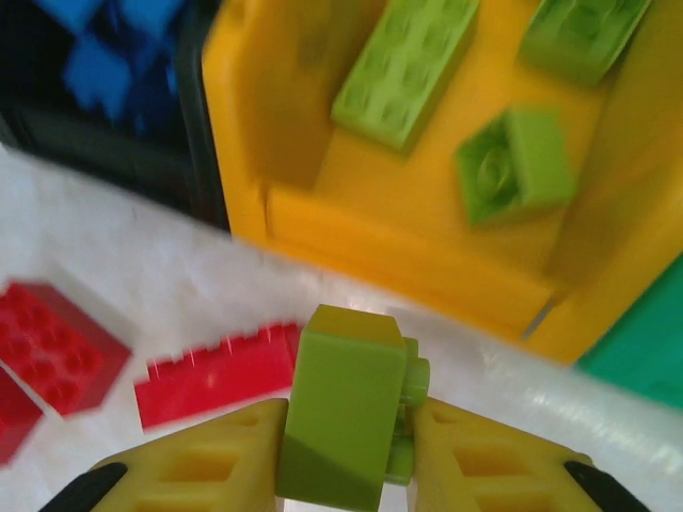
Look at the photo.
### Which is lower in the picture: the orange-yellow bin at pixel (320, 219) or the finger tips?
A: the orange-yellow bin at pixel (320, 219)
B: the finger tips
B: the finger tips

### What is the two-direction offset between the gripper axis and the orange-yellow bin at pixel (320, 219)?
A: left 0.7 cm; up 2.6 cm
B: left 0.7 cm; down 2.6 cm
A: left 0.7 cm; up 2.6 cm

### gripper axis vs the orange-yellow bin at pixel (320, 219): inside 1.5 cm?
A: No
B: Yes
A: No

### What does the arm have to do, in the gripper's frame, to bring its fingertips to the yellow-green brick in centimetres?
left 0.1 cm; up 1.6 cm; back 1.3 cm

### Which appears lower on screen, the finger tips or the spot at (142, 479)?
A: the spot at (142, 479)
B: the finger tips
A: the spot at (142, 479)

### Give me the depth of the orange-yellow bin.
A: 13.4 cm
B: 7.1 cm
A: 13.4 cm

